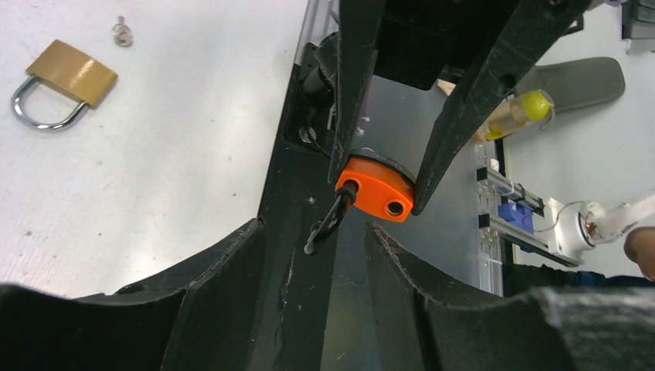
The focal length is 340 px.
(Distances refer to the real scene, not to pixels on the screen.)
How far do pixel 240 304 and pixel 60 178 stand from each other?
1.138 ft

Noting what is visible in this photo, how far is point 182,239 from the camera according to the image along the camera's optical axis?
1.300 feet

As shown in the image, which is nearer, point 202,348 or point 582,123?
point 202,348

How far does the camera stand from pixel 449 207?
2.303 ft

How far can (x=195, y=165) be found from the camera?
42.7cm

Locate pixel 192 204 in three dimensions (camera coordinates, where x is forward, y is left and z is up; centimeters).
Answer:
(41.3, 16.5, -1.8)

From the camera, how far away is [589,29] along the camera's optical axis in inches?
83.81

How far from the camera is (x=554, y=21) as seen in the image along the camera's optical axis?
0.122 m

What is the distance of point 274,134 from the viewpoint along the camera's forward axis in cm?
50.6

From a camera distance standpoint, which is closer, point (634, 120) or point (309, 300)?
point (309, 300)

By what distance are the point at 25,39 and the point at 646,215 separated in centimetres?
116.6

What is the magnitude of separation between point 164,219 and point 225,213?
0.237ft

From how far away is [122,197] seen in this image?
372mm

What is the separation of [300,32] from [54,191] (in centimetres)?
44.3

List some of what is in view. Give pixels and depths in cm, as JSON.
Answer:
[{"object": "brass padlock", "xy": [66, 81], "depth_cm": 35.3}]

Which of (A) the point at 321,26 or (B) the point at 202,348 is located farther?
(A) the point at 321,26

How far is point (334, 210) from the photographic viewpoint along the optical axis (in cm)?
15.5

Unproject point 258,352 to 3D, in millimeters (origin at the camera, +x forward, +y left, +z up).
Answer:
(407, 83, -200)
